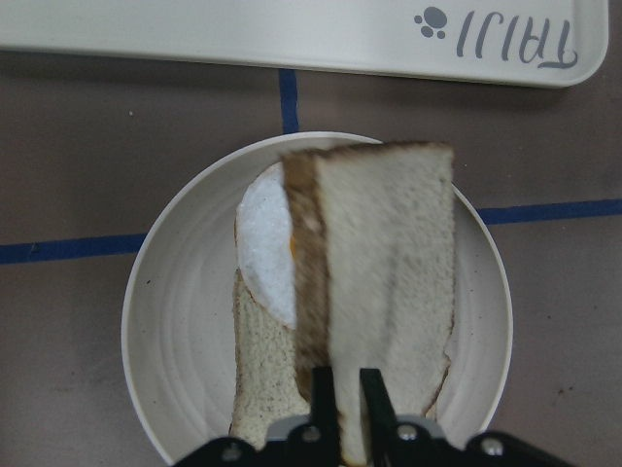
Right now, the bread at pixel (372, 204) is 2.8 in from the gripper tips.
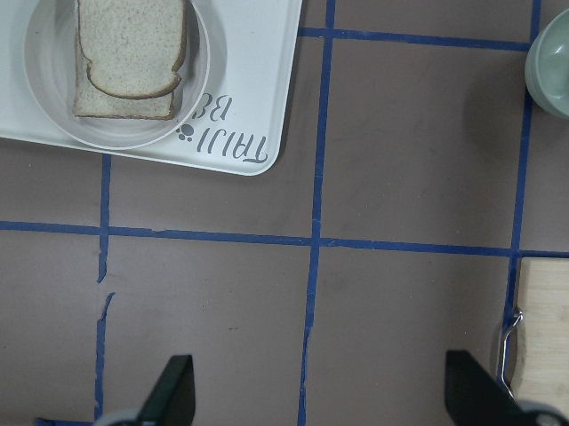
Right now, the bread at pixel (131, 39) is 15.3 in from the gripper tips.
